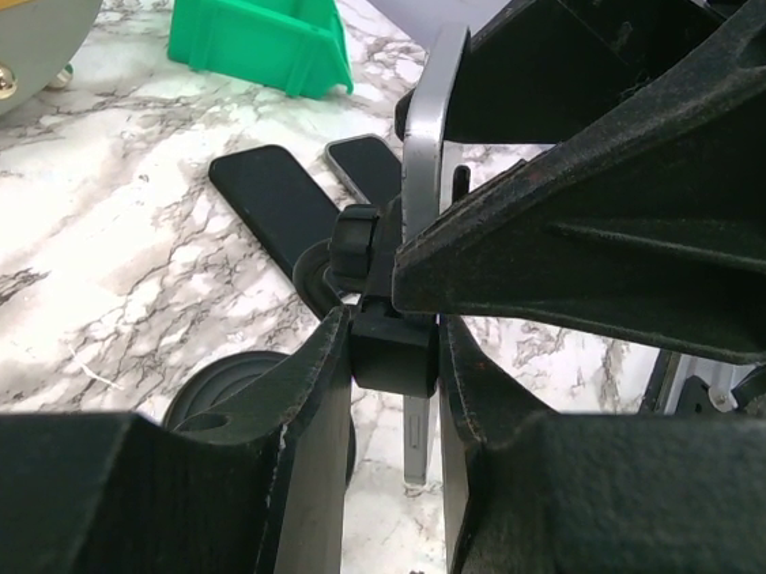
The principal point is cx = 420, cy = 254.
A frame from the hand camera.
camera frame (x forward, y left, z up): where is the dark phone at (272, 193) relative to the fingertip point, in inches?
(11.0, 4.4, 2.6)
